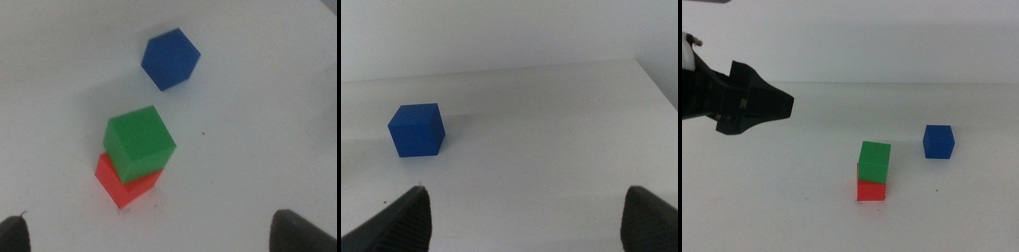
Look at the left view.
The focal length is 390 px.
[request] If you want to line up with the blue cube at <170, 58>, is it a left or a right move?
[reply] Right, as far as I can tell.
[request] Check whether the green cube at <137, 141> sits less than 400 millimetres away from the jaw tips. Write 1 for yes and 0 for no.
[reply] 1
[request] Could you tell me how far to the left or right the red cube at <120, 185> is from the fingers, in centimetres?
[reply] Approximately 1.9 centimetres left.
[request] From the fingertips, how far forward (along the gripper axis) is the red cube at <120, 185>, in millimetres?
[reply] 271 millimetres or so.
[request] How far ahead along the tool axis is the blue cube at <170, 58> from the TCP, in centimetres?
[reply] I'd say 41.6 centimetres.
